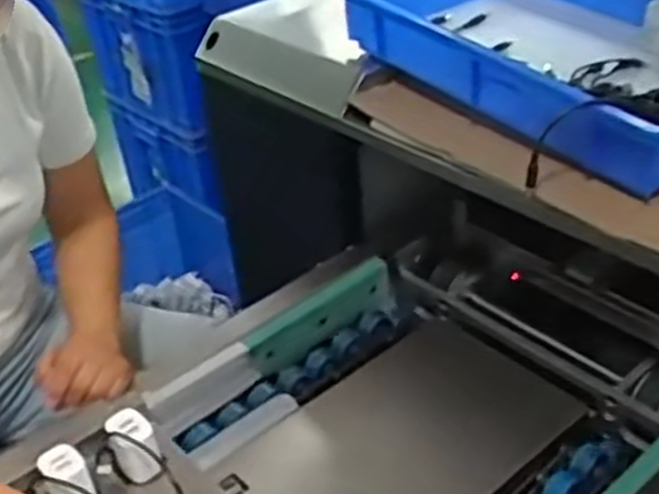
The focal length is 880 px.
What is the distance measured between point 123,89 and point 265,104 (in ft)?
3.578

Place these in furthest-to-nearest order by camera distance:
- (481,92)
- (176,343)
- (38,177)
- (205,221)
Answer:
(205,221), (176,343), (38,177), (481,92)

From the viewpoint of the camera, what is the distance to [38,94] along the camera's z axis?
36.01 inches

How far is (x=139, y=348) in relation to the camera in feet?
3.558

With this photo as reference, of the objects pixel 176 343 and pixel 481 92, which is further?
pixel 176 343

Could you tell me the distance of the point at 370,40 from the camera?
0.938m

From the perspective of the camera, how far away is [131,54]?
1932 millimetres

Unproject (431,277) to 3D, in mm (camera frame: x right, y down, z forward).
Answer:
(116, 34, 991)

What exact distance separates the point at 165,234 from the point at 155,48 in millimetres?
394

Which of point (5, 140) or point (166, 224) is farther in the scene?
point (166, 224)

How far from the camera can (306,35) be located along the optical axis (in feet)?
3.850

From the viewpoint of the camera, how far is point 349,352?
0.926 m

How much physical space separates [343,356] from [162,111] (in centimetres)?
118.2

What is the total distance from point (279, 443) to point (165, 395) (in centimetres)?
12.3

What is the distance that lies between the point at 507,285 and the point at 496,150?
0.630ft

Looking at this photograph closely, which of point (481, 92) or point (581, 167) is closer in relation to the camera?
point (581, 167)

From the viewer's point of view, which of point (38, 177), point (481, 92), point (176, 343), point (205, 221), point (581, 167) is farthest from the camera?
point (205, 221)

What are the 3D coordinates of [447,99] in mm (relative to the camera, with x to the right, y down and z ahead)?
(122, -152, 902)

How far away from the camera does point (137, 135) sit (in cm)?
208.6

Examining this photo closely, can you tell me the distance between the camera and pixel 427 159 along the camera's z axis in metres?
0.876

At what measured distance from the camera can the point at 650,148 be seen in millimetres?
704

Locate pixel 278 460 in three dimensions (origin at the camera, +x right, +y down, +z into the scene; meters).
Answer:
(-0.047, 0.196, 0.808)

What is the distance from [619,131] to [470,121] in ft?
0.658
